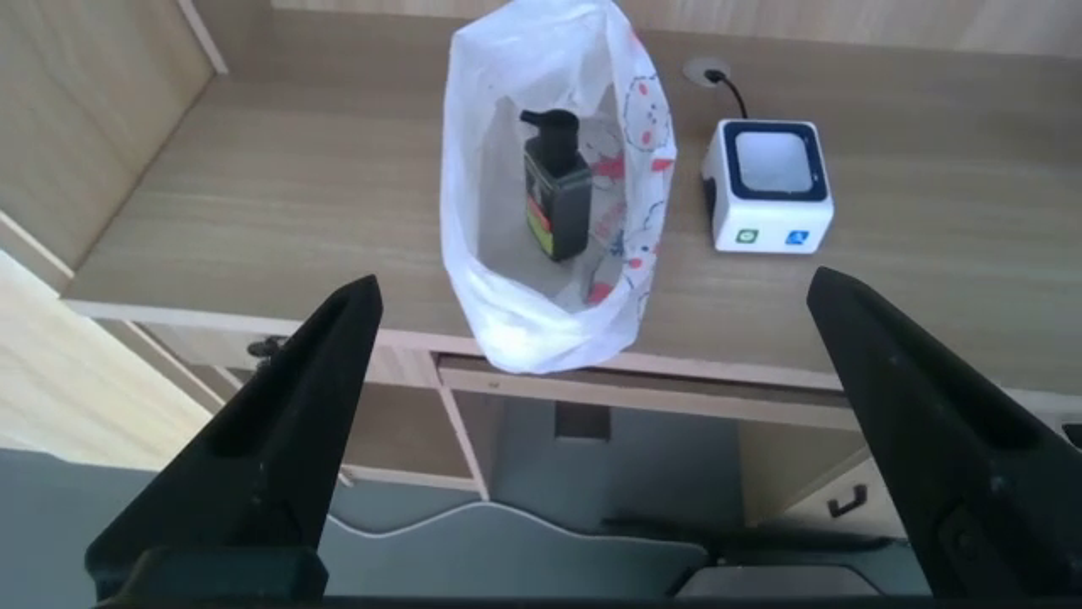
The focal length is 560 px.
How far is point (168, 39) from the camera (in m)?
0.596
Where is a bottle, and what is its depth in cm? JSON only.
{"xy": [558, 170], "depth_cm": 44.3}
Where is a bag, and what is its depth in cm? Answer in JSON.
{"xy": [550, 53], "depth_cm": 56.5}
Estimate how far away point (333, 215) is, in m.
0.552
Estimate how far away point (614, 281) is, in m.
0.498
